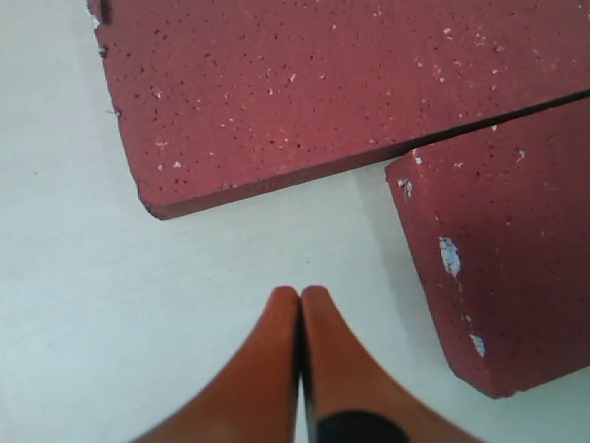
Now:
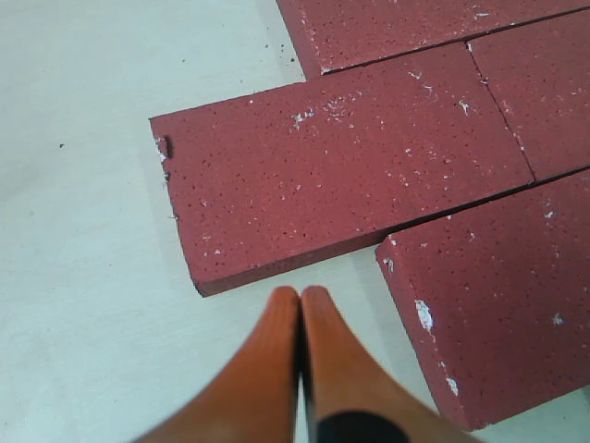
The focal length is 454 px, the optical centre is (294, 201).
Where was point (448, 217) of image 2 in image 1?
[494, 128]
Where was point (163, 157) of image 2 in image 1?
[96, 22]
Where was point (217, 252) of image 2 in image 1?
[177, 164]
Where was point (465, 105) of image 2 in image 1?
out of view
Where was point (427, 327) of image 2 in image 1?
[452, 272]
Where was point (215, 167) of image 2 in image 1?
[173, 42]
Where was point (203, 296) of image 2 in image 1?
[160, 219]
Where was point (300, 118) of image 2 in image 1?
out of view
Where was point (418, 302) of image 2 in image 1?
[443, 240]
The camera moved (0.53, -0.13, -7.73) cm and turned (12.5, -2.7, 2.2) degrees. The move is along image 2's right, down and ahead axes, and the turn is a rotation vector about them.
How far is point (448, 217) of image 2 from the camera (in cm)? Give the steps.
In image 1: (494, 128)
Lens distortion: small
With the camera's turn undone = (494, 128) rotated by (-12.5, 2.7, -2.2) degrees = (516, 219)
Shift in x = 516 − 448 = 68 px
Pixels from centre = 516 − 294 = 222 px
Depth = (focal length × move right − pixels from centre × move ahead) / shift = (454 × 0.53 − 222 × (-7.73)) / 68 = (240.62 − (-1716.06)) / 68 = 1956.68 / 68 = 28.8 cm
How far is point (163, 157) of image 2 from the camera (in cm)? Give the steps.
In image 1: (96, 22)
Lens distortion: small
With the camera's turn undone = (96, 22) rotated by (-12.5, 2.7, -2.2) degrees = (127, 138)
Shift in x = 127 − 163 = -36 px
Pixels from centre = 127 − 294 = -167 px
Depth = (focal length × move right − pixels from centre × move ahead) / shift = (454 × 0.53 − (-167) × (-7.73)) / (-36) = (240.62 − 1290.91) / (-36) = -1050.29 / (-36) = 29.2 cm
